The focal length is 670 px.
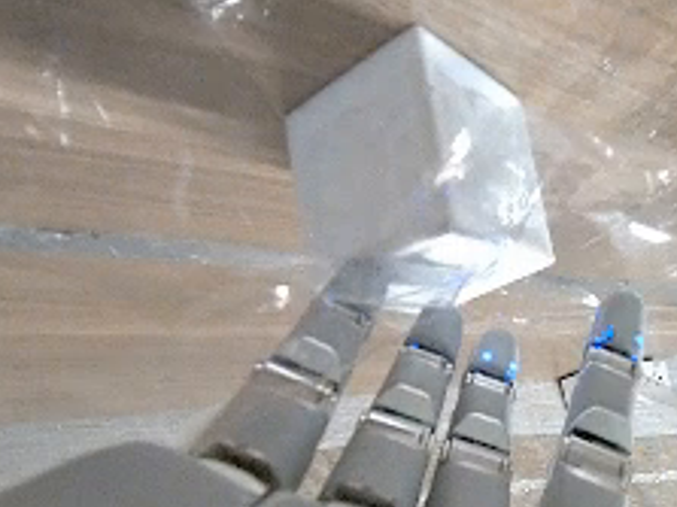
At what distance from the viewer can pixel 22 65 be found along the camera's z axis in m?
0.19

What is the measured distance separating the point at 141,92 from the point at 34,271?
11.4 cm

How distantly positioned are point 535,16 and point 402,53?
4.2 cm

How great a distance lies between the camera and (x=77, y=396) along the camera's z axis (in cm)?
44.7

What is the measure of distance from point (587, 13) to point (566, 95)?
3.6 centimetres

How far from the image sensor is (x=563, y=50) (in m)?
0.20

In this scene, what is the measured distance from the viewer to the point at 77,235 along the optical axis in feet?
0.87

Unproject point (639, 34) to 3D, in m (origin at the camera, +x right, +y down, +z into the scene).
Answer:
(0.090, -0.061, 0.199)

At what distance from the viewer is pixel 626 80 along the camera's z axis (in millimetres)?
218

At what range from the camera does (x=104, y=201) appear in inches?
9.78

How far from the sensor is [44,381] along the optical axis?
0.41 m

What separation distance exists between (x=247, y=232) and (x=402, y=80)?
0.13m

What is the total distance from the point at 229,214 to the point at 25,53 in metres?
0.10

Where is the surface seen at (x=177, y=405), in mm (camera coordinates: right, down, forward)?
(-110, 104, 519)

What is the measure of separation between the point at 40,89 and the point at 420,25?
93 mm

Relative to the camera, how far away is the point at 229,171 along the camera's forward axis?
9.52 inches

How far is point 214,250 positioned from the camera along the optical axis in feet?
0.97

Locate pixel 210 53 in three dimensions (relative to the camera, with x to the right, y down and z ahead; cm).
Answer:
(-2.8, -4.4, 18.9)
